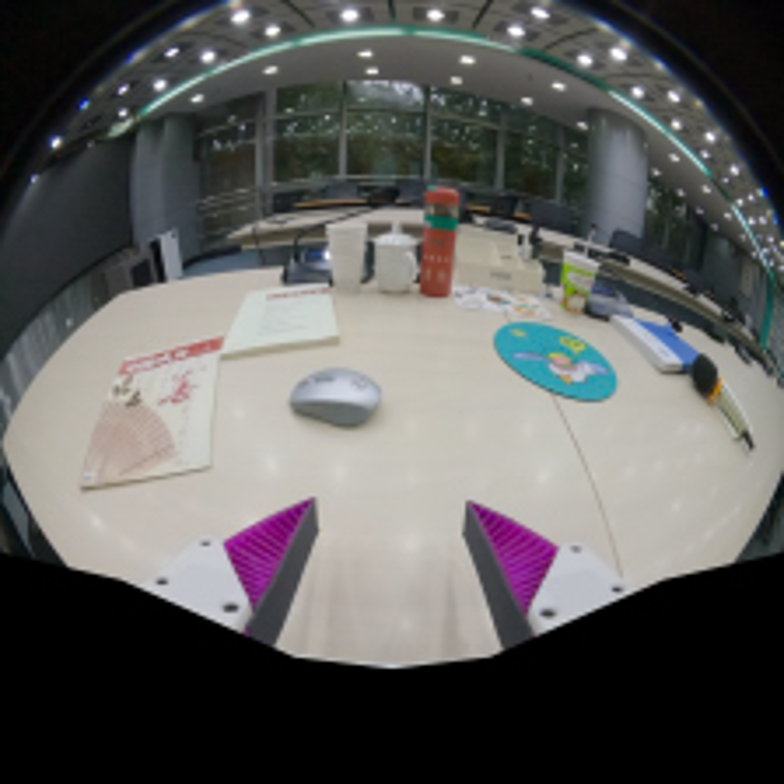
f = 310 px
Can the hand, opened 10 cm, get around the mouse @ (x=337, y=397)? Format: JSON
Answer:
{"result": true}
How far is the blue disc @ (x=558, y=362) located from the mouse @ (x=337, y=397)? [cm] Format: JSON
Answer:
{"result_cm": 34}
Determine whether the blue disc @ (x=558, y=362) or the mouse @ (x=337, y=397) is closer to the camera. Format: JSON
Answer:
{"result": "mouse"}
